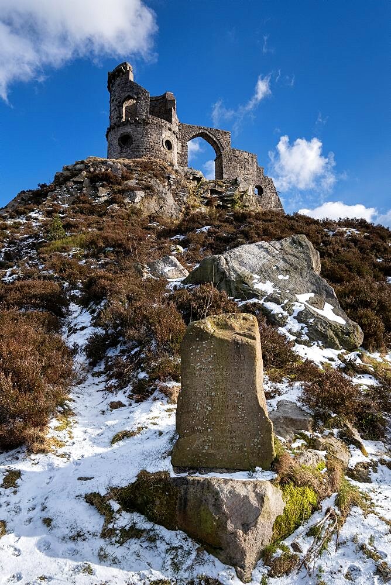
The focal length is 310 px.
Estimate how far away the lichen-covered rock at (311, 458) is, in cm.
381.6
